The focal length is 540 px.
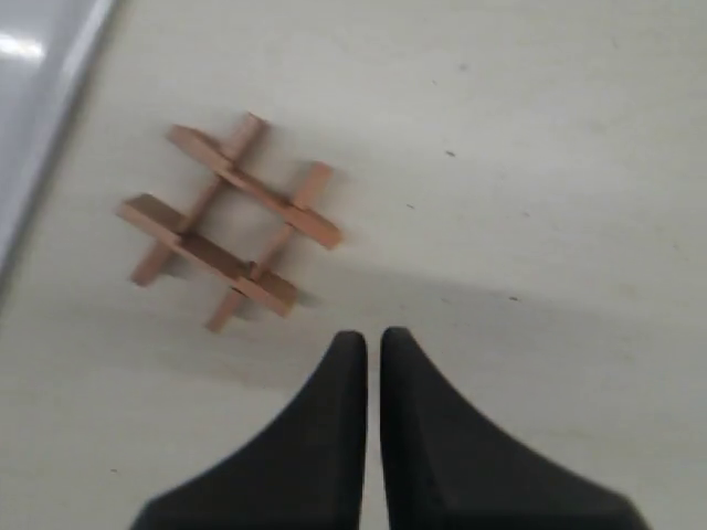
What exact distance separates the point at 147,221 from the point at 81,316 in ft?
0.199

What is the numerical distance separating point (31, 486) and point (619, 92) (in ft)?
0.979

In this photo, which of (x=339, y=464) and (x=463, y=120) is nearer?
(x=339, y=464)

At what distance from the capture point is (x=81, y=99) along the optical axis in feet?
0.698

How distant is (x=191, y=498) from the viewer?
5.6 centimetres

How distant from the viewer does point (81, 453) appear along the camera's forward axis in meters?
0.236

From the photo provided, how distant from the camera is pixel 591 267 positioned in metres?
0.235

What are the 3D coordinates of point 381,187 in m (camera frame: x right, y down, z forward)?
(0.012, -0.023, 0.224)

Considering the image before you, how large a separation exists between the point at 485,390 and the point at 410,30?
15.6 centimetres

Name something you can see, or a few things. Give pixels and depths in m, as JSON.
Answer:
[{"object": "puzzle", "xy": [227, 221], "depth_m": 0.223}]

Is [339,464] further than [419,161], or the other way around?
[419,161]

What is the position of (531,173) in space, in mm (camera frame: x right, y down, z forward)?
(75, -29, 227)

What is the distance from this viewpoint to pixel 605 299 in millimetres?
238

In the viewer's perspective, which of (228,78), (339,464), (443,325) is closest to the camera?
(339,464)

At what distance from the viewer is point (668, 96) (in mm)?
225

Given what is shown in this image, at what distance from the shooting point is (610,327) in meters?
0.241

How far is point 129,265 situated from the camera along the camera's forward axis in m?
0.224
